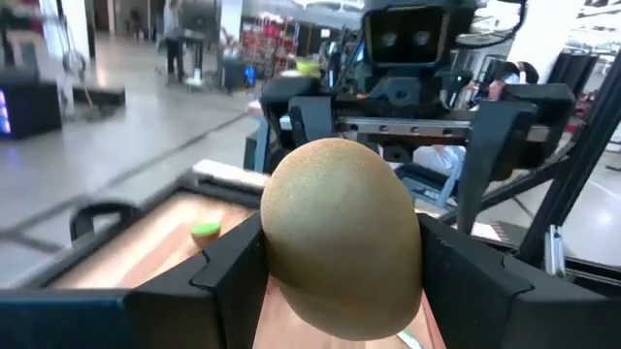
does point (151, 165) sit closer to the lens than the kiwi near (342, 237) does no
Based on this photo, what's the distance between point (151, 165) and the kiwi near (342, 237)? approx. 3142 millimeters
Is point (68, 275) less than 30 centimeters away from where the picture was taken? no
